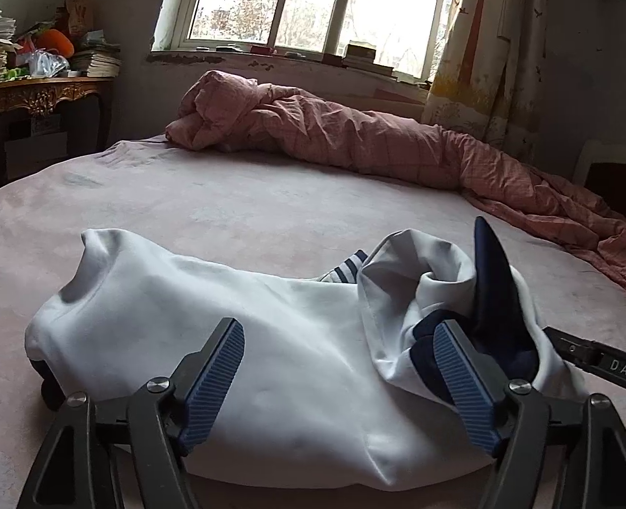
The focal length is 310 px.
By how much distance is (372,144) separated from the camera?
2.860 feet

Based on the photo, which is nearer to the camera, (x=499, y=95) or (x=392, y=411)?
(x=392, y=411)

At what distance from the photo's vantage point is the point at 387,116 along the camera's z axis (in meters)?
0.943

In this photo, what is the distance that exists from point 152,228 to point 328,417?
1.065ft

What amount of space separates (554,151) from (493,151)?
68.0 centimetres

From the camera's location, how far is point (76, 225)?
317mm

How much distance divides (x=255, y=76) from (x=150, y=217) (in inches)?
37.39

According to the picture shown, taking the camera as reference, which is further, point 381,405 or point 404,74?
point 404,74

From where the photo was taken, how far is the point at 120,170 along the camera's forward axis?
54.2cm

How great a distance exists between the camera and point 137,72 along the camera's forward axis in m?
1.031

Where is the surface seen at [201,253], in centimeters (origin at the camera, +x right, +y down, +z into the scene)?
(-12.7, 0.0, 33.8)

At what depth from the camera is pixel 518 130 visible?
1.001m

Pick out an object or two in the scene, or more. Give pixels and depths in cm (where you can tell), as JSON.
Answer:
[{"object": "carved wooden table", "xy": [19, 101]}, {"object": "pink bed sheet", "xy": [236, 207], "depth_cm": 47.8}, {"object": "white sweatshirt", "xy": [246, 358]}, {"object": "crumpled pink duvet", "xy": [363, 136], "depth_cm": 86.9}]

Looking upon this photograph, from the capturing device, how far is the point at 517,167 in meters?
0.826

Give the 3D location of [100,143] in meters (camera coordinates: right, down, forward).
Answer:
(-0.968, -0.480, 1.085)

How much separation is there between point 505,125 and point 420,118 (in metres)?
0.357

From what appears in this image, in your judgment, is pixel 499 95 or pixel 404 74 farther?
pixel 404 74

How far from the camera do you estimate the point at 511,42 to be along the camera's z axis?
81.4 centimetres
